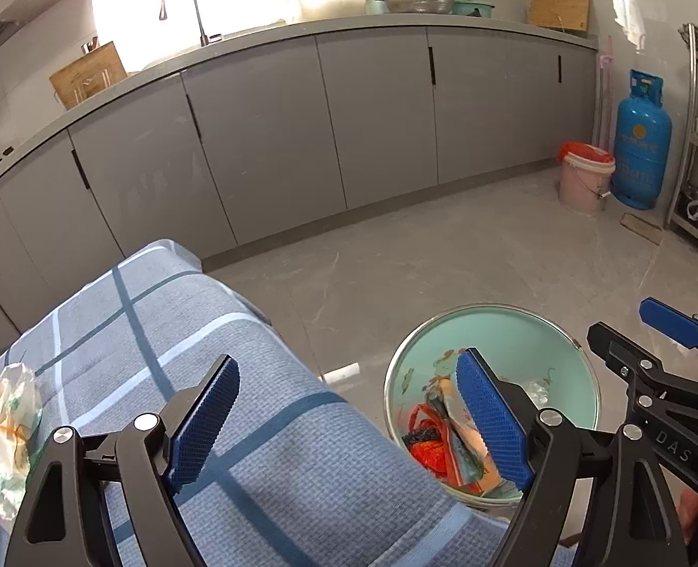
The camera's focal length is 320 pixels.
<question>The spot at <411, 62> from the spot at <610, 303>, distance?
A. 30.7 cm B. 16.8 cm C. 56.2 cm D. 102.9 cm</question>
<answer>D. 102.9 cm</answer>
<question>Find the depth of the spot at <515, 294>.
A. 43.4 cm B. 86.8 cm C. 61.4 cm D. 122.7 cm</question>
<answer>B. 86.8 cm</answer>
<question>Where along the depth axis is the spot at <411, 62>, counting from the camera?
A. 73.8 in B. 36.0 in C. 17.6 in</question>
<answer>B. 36.0 in</answer>
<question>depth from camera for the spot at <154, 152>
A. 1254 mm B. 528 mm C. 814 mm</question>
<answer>C. 814 mm</answer>
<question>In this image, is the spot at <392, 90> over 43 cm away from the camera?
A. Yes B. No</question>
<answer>A. Yes</answer>
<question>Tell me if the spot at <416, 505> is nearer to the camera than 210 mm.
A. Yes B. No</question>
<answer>A. Yes</answer>
